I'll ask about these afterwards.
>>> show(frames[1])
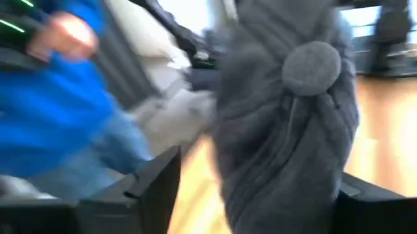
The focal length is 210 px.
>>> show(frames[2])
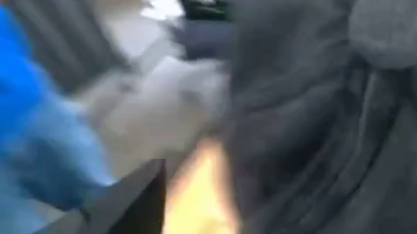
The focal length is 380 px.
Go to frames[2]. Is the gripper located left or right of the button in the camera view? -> left
